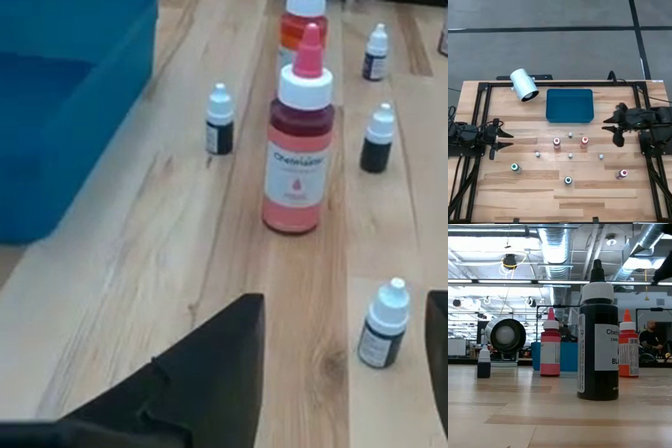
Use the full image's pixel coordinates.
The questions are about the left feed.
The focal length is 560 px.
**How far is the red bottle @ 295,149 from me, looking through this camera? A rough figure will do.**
About 299 mm

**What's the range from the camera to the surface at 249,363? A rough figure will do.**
About 87 mm

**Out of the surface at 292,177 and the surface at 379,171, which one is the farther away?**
The surface at 379,171

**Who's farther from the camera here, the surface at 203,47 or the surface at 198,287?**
The surface at 203,47

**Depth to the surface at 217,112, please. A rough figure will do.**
About 383 mm

